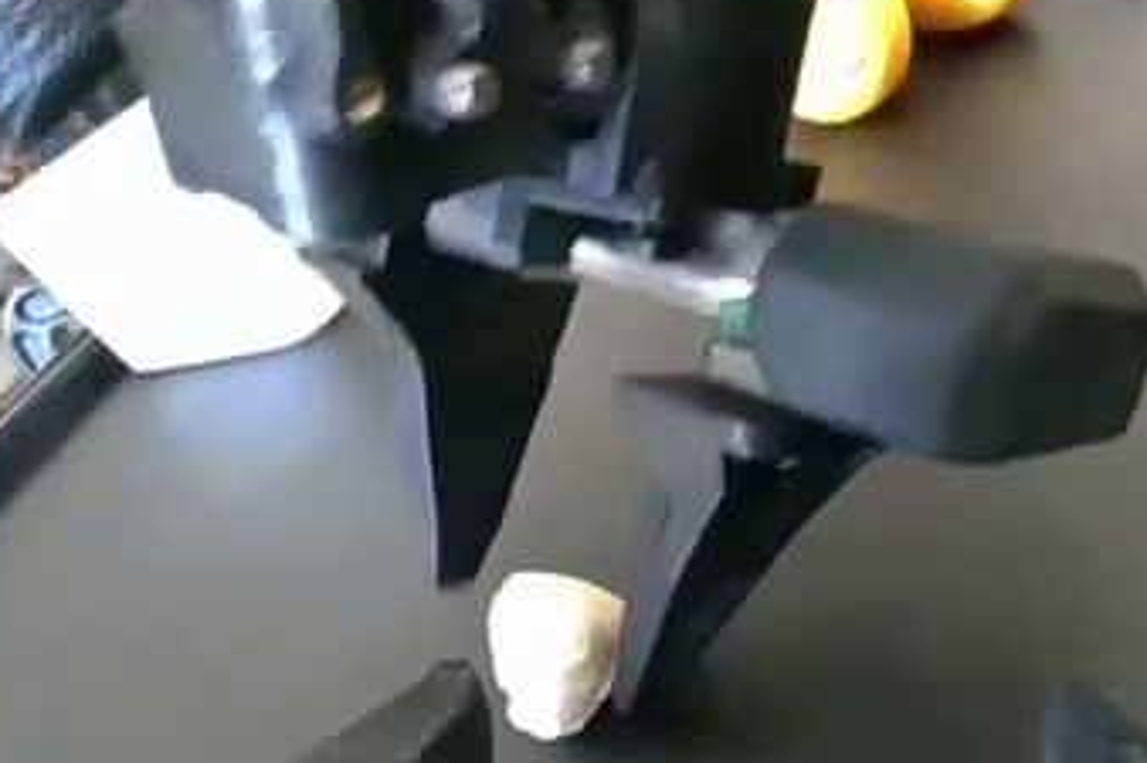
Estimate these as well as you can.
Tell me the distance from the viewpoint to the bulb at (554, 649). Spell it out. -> twenty centimetres
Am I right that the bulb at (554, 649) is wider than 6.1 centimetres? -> no
